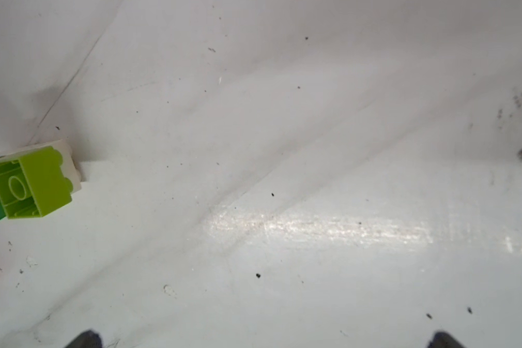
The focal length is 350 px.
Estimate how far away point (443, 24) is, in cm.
12.3
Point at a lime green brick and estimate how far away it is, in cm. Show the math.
Position in the image: (33, 188)
Endpoints: (23, 153), (39, 216)
Size in the image = sqrt((39 - 23)^2 + (216 - 153)^2) = 65 px
Actual size: about 3.3 cm
Distance from the camera = focal length * actual size / size in the image = 350 * 3.3 / 65 = 17.8 cm
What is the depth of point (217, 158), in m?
0.18
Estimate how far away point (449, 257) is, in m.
0.15
